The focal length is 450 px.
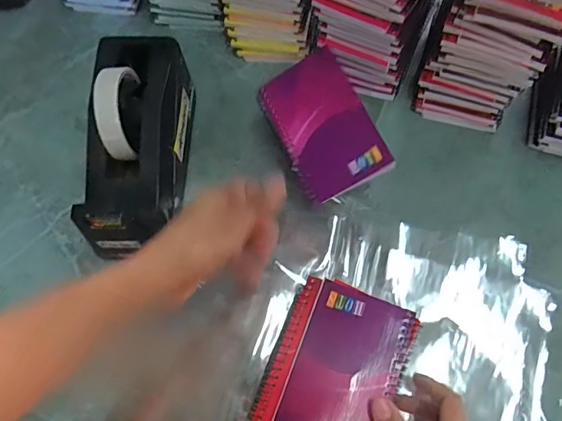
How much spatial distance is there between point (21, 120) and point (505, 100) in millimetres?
533

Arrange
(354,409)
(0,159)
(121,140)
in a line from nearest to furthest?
(354,409), (121,140), (0,159)

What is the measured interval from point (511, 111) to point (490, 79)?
0.238 ft

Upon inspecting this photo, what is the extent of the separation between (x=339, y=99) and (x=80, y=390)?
1.135ft

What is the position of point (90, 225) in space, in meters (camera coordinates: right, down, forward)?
(-0.159, 0.013, 0.385)

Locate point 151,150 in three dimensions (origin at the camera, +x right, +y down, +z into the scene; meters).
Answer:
(-0.118, -0.055, 0.418)

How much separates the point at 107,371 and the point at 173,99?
0.258 meters

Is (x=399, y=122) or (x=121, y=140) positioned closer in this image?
(x=121, y=140)

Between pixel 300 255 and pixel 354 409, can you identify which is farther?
pixel 300 255

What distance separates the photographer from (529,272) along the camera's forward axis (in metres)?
0.416

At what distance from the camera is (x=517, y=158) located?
18.88 inches

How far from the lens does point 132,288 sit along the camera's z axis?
28.1 centimetres

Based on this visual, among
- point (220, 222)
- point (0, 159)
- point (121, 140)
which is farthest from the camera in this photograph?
point (0, 159)

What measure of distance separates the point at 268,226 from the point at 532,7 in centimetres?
27.7

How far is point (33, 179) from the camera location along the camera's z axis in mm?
495

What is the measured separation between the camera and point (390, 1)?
16.22 inches

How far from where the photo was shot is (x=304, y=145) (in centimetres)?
41.7

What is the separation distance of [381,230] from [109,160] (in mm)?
263

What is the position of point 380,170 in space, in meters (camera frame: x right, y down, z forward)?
(0.089, -0.036, 0.398)

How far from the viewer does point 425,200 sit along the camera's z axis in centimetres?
45.7

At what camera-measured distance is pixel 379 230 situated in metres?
0.441

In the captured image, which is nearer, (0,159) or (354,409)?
(354,409)

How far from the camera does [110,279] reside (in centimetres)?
27.7
